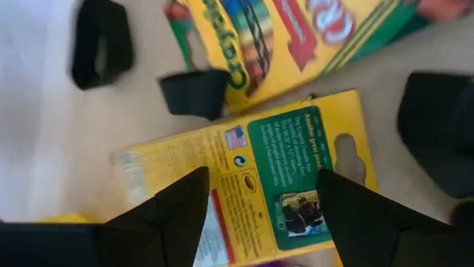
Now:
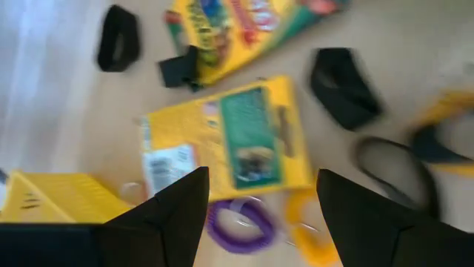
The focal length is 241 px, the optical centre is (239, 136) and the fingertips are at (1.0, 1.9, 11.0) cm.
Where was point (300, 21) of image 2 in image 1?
[392, 26]
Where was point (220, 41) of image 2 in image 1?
[252, 53]
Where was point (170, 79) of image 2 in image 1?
[177, 107]
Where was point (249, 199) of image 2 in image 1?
[296, 263]
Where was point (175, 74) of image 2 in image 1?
[188, 101]
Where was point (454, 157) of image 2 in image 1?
out of view
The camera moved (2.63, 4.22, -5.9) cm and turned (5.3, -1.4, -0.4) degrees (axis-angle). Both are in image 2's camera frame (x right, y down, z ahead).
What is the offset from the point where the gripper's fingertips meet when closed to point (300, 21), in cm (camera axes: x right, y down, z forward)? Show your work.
Match in image 1: (392, 26)
Lens distortion: small
With the camera's turn undone = (392, 26) rotated by (-5.3, 1.4, 0.4) degrees = (395, 51)
Parallax in x = 395 − 300 = 95 px
Pixels from centre = 395 − 239 = 156 px
Depth = (focal length × move right − pixels from centre × move ahead) ÷ parallax = (241 × 2.63 − 156 × (-5.9)) ÷ 95 = (633.83 − (-920.4)) ÷ 95 = 1554.23 ÷ 95 = 16.4 cm
Right of the camera = (x − centre x) × depth ÷ focal length = (300 − 239) × 16.4 ÷ 241 = 4.2 cm
Down from the camera = (y − centre y) × depth ÷ focal length = (21 − 136) × 16.4 ÷ 241 = -7.8 cm
From the fingertips = (right, down, depth) − fingertips = (4.2, -7.8, 16.4) − (1.0, 1.9, 11.0) = (3.2, -9.7, 5.4) cm
If I closed now, would that point be between the fingertips? no
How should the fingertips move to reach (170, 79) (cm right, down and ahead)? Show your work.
Match in image 1: (177, 107)
Lens distortion: small
With the camera's turn undone = (177, 107) rotated by (-5.3, 1.4, 0.4) degrees = (184, 129)
Parallax in y = 129 − 79 = 50 px
Pixels from centre = 129 − 136 = -7 px
Depth = (focal length × move down − pixels from centre × move ahead) ÷ parallax = (241 × 4.22 − (-7) × (-5.9)) ÷ 50 = (1017.02 − 41.3) ÷ 50 = 975.72 ÷ 50 = 19.5 cm
Right of the camera = (x − centre x) × depth ÷ focal length = (170 − 239) × 19.5 ÷ 241 = -5.6 cm
Down from the camera = (y − centre y) × depth ÷ focal length = (79 − 136) × 19.5 ÷ 241 = -4.6 cm
From the fingertips = (right, down, depth) − fingertips = (-5.6, -4.6, 19.5) − (1.0, 1.9, 11.0) = (-6.6, -6.5, 8.5) cm
If I closed now, would that point be between the fingertips? no
